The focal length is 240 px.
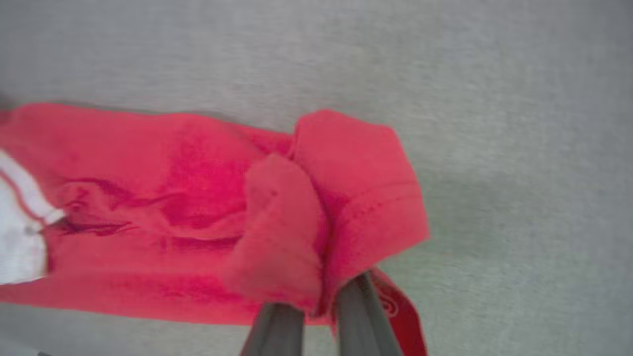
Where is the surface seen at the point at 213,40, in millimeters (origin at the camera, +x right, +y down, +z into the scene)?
(-69, -92, 158)

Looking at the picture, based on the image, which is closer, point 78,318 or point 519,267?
point 519,267

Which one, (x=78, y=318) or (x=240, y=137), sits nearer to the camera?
(x=240, y=137)

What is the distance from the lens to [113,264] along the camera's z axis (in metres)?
0.156

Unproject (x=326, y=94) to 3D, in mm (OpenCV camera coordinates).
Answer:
(6, -52, 148)

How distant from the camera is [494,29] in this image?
0.139 metres

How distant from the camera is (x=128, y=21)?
16.8cm

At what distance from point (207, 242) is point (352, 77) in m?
0.133

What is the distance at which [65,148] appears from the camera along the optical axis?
15.3cm

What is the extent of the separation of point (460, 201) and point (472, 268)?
0.040m

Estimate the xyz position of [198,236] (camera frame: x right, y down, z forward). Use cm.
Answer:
(-7.0, 3.4, 14.3)

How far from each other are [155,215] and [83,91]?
4.60 inches

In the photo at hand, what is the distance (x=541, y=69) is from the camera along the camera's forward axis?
13.6 centimetres

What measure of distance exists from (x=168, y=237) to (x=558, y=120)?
0.241 m

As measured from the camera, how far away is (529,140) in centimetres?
13.5

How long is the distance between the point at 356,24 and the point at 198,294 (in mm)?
196

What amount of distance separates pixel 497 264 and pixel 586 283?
0.052 m

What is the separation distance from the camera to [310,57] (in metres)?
0.150

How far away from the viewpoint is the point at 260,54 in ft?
0.506

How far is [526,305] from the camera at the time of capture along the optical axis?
136 millimetres

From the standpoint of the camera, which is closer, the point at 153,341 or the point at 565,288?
the point at 565,288
